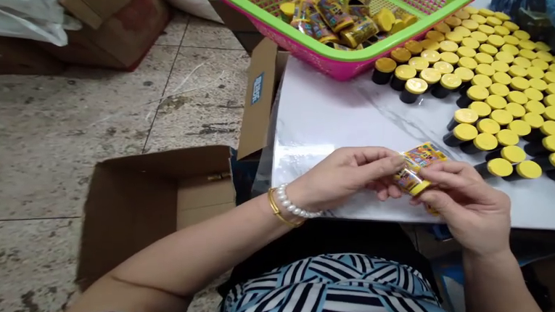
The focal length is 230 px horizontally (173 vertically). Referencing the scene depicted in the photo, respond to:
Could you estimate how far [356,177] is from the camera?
0.212 meters

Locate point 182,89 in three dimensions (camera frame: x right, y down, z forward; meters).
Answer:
(-0.417, -0.423, 1.344)

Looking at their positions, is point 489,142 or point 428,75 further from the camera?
point 428,75

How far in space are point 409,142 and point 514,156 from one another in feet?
0.472

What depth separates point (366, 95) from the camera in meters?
0.343

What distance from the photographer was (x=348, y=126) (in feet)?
1.068

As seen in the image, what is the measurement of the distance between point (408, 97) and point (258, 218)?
29.9cm

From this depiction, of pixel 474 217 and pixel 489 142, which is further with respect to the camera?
pixel 489 142

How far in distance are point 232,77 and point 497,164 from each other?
128.4cm

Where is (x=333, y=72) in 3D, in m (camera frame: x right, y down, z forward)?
(0.080, -0.167, 0.344)

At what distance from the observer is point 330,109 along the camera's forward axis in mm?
342

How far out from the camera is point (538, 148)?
0.251 m

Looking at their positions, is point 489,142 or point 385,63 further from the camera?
point 385,63

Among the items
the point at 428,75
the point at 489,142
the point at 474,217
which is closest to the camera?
the point at 474,217

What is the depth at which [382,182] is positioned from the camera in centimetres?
24.3

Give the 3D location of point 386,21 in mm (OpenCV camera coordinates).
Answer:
(159, -276, 321)

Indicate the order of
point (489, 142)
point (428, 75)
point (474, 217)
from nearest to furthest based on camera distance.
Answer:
point (474, 217) < point (489, 142) < point (428, 75)

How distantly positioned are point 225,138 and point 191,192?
322mm

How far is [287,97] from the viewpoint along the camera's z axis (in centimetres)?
36.2

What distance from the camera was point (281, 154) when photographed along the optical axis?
333 millimetres

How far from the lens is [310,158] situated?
32.5 centimetres

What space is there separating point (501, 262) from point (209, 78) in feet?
4.639

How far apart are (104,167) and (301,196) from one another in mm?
812
